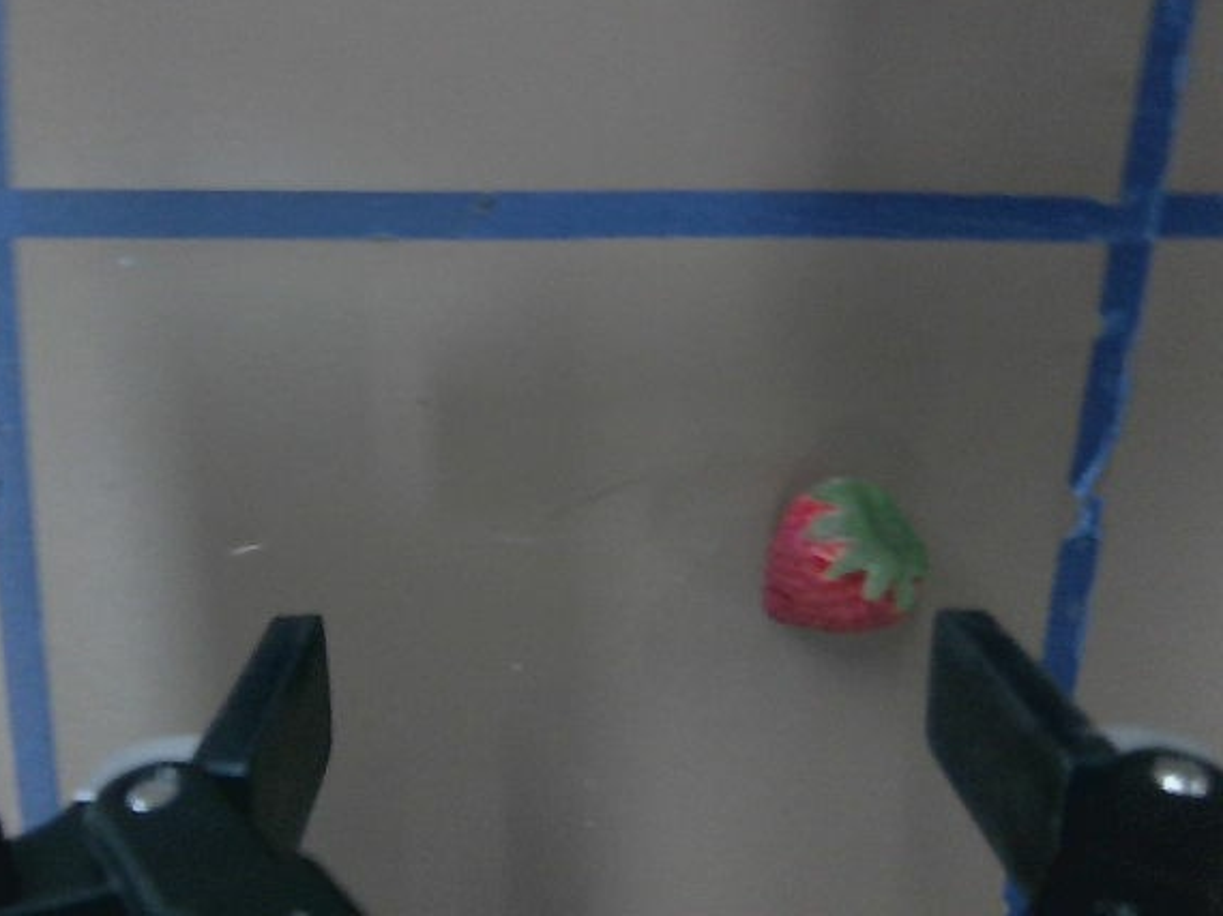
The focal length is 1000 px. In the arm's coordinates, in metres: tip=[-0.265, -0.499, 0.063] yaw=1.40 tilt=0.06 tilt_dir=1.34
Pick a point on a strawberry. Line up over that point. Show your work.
Strawberry: pixel (848, 560)
Spot straight below the gripper: (595, 512)
Error right in the image: about 0.049 m
Error up in the image: about -0.004 m
Image right, in the arm's axes = (cos(yaw), sin(yaw)) = (cos(1.40), sin(1.40)) = (0.170, 0.985)
Image up, in the arm's axes = (-sin(yaw), cos(yaw)) = (-0.985, 0.170)
Move = error right * image right + error up * image up = 0.049 * (0.170, 0.985) + (-0.004) * (-0.985, 0.170) = (0.012, 0.048) m
Goal = tip + move = (-0.265, -0.499) + (0.012, 0.048) = (-0.253, -0.451) m
Length of the move = sqrt(0.012^2 + 0.048^2) = 0.049 m
Lined up to begin with (within 0.02 m)? 0.049 >= 0.02, so no
